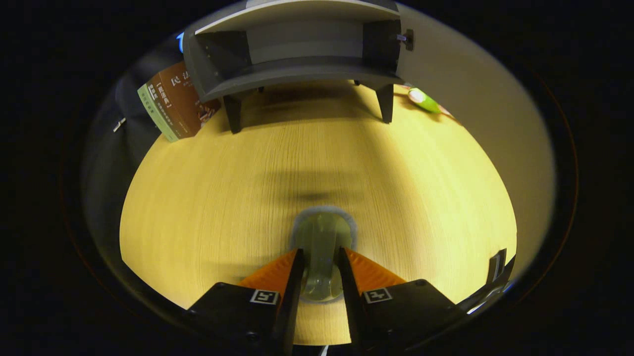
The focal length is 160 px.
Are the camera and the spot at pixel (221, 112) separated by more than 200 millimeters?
yes

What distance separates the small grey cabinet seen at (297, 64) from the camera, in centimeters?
It's roughly 23 centimeters from the lens.

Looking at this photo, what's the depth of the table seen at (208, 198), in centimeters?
It's 21 centimeters away.

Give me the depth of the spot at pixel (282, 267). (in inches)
The spot at pixel (282, 267) sits about 4 inches away.

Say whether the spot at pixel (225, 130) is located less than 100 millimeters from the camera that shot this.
no

